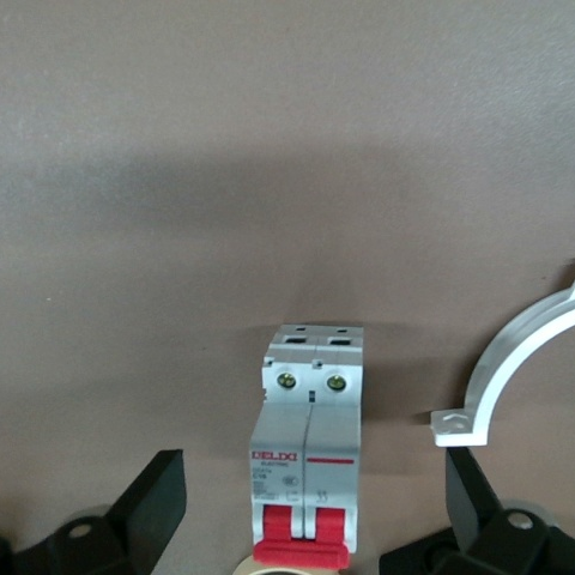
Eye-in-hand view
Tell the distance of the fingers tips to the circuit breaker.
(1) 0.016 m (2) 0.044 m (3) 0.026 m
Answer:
(1)
